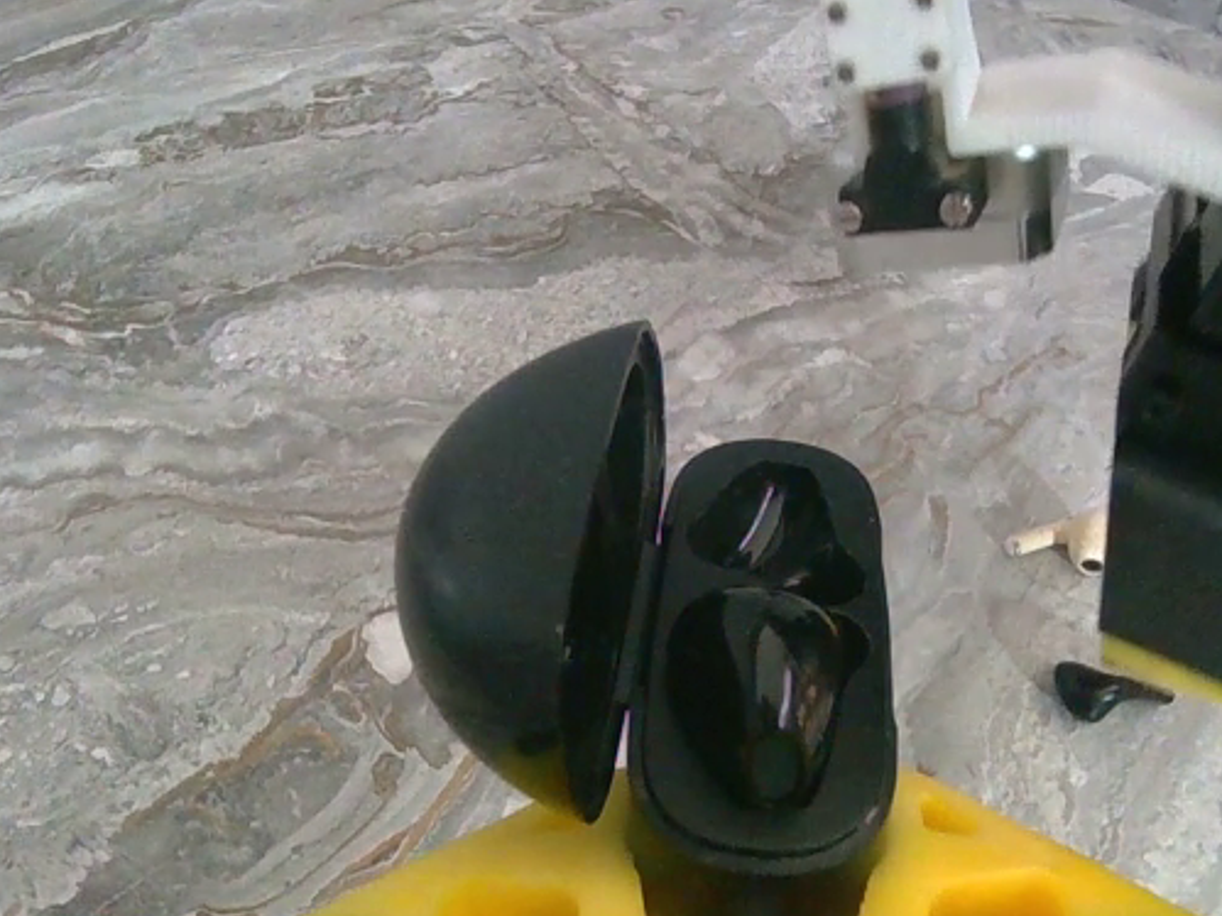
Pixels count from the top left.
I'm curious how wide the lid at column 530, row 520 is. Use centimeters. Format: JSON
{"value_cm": 2.0}
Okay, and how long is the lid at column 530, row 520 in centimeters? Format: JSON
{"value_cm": 3.4}
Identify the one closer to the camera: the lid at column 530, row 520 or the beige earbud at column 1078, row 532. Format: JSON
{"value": "lid"}
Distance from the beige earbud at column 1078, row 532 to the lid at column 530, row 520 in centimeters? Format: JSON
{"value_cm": 24.5}
